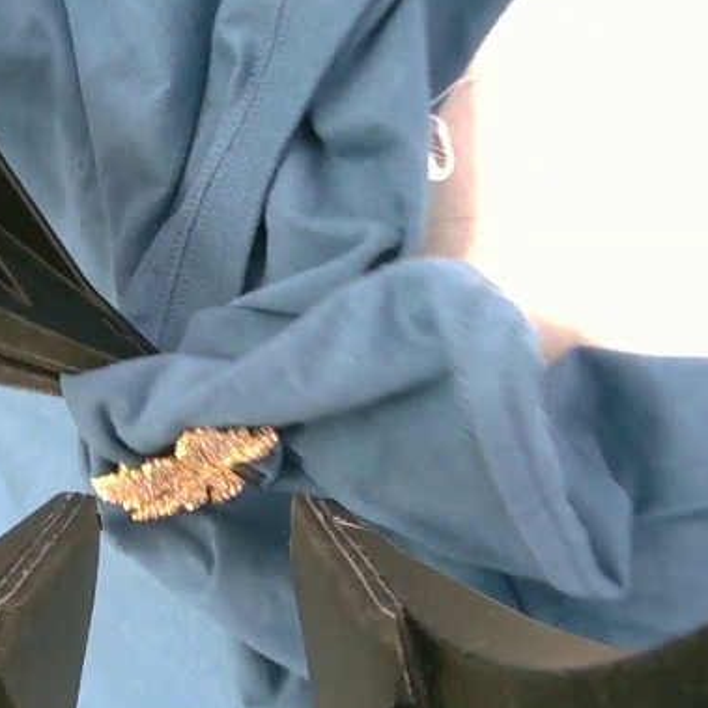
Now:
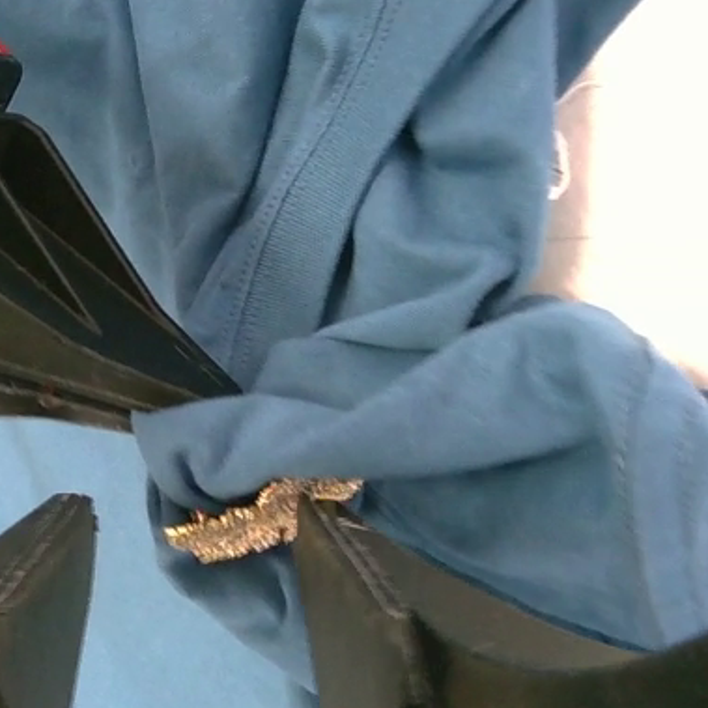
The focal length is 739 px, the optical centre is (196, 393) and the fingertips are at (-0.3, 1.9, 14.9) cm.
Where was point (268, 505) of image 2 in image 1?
[188, 458]
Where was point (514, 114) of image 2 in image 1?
[392, 103]
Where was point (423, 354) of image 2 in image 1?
[309, 307]
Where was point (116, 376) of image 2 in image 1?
[42, 339]
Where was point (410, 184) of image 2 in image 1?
[312, 170]
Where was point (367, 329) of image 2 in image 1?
[272, 297]
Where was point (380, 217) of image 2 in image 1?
[286, 200]
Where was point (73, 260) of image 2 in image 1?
[10, 244]
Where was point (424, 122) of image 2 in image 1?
[321, 114]
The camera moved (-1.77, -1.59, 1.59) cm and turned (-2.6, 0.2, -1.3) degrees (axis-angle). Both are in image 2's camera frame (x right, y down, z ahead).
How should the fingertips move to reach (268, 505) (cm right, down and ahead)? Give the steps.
Same point in image 1: (188, 458)
Lens distortion: small
Corrected for the turn = (188, 458) rotated by (2.6, -0.2, 1.3) degrees = (184, 424)
Shift in x = 184 - 268 = -84 px
Pixels from centre = 184 - 196 = -12 px
Depth = (focal length · move right - pixels from centre · move ahead) / shift = (739 · (-1.77) - (-12) · 1.59) / (-84) = (-1308.03 - (-19.08)) / (-84) = -1288.95 / (-84) = 15.3 cm
Right of the camera = (x - centre x) · depth / focal length = (268 - 196) · 15.3 / 739 = 1.5 cm
Down from the camera = (y - centre y) · depth / focal length = (505 - 393) · 15.3 / 739 = 2.3 cm
From the fingertips = (right, down, depth) - fingertips = (1.5, 2.3, 15.3) - (-0.3, 1.9, 14.9) = (1.8, 0.4, 0.4) cm
Is that point where the fingertips would close? yes
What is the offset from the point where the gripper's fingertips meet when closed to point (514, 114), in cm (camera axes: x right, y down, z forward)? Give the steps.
Same point in image 1: (392, 103)
Lens distortion: small
Corrected for the turn = (392, 103) rotated by (2.6, -0.2, 1.3) degrees = (400, 68)
Shift in x = 400 - 514 = -114 px
Pixels from centre = 400 - 196 = 204 px
Depth = (focal length · move right - pixels from centre · move ahead) / shift = (739 · (-1.77) - 204 · 1.59) / (-114) = (-1308.03 - 324.36) / (-114) = -1632.39 / (-114) = 14.3 cm
Right of the camera = (x - centre x) · depth / focal length = (514 - 196) · 14.3 / 739 = 6.2 cm
Down from the camera = (y - centre y) · depth / focal length = (114 - 393) · 14.3 / 739 = -5.4 cm
From the fingertips = (right, down, depth) - fingertips = (6.2, -5.4, 14.3) - (-0.3, 1.9, 14.9) = (6.5, -7.3, -0.6) cm
Is that point where the fingertips would close? no
